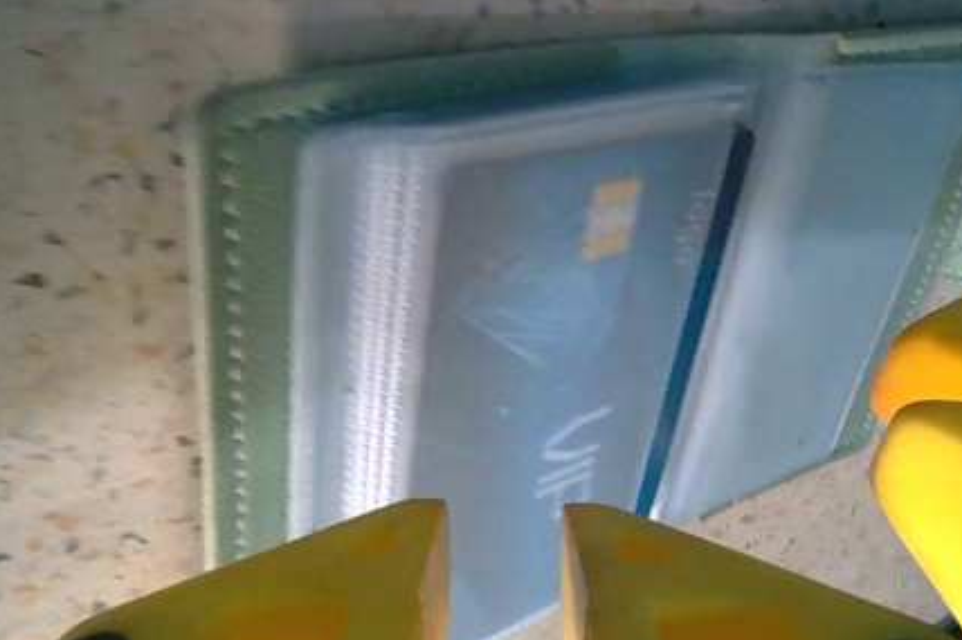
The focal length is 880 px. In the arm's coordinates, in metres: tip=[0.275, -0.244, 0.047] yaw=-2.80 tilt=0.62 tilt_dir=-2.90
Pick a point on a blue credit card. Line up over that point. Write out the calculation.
Blue credit card: pixel (538, 299)
Spot straight below the gripper: (394, 422)
Gap right in the image ≈ 0.022 m
Gap up in the image ≈ 0.010 m
Image right, in the arm's axes = (cos(yaw), sin(yaw)) = (cos(-2.80), sin(-2.80)) = (-0.942, -0.335)
Image up, in the arm's axes = (-sin(yaw), cos(yaw)) = (0.335, -0.942)
Move = gap right × image right + gap up × image up = 0.022 × (-0.942, -0.335) + 0.010 × (0.335, -0.942) = (-0.017, -0.017) m
Target = tip + move = (0.275, -0.244) + (-0.017, -0.017) = (0.258, -0.261) m
Distance to move = √((-0.017)² + (-0.017)²) = 0.024 m
Lined up to begin with (within 0.02 m)? 0.024 ≥ 0.02, so no
